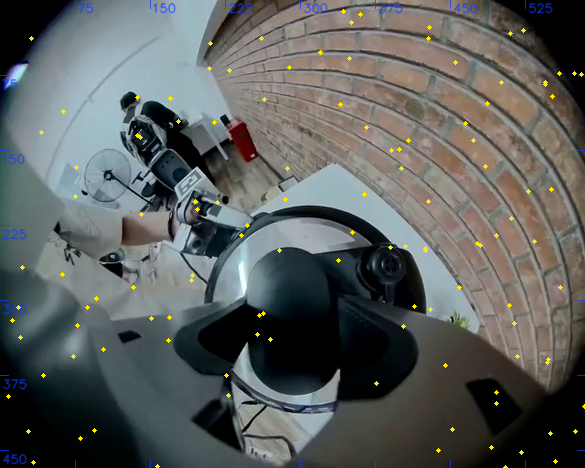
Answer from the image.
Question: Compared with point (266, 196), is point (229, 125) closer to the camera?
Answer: no

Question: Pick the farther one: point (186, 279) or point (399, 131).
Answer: point (186, 279)

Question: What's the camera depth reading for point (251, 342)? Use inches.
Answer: approx. 3.4 inches

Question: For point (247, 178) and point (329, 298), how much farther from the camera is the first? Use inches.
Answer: approx. 61.0 inches

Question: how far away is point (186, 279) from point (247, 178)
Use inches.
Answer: approx. 53.6 inches

